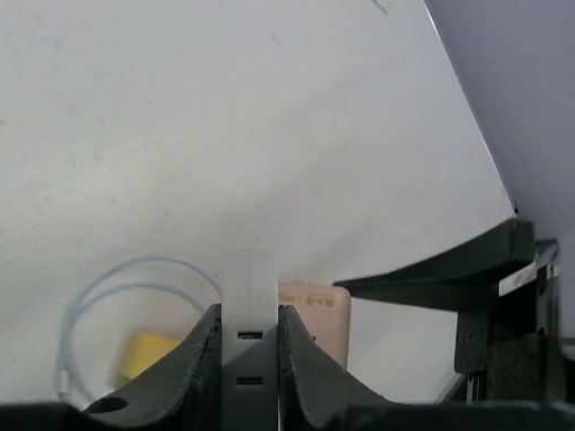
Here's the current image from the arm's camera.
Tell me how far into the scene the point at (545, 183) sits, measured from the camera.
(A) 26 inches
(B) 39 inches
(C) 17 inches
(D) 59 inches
(A)
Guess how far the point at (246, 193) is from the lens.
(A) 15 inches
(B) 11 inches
(A)
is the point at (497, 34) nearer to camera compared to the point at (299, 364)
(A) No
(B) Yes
(A)
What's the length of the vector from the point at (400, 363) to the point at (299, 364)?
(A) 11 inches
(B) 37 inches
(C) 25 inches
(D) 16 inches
(D)
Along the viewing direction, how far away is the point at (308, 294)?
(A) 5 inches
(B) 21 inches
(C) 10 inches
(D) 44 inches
(C)
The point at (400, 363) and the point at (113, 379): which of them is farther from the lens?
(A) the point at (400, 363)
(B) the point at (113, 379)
(A)
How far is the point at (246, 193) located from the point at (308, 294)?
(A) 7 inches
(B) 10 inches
(A)
